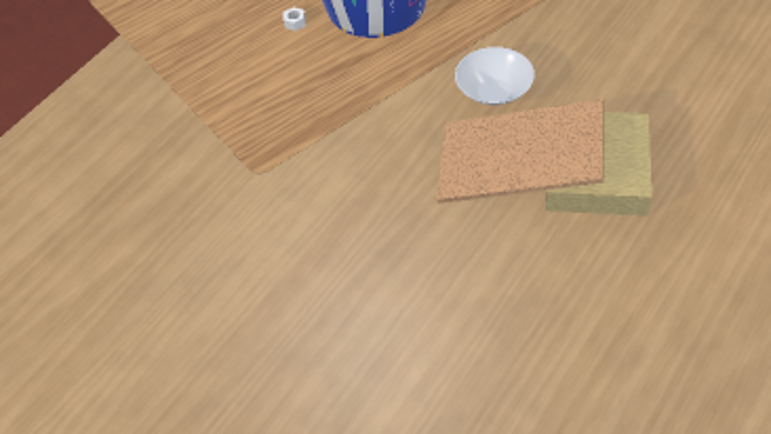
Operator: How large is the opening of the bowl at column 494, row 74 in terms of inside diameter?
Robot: 9 cm
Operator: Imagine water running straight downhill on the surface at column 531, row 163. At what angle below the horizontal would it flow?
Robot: 15 deg
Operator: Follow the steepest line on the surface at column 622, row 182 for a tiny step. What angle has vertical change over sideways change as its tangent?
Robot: 0 deg
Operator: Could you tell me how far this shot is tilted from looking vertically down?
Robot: 38 deg
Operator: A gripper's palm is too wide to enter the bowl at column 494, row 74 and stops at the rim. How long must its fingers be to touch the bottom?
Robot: 3 cm
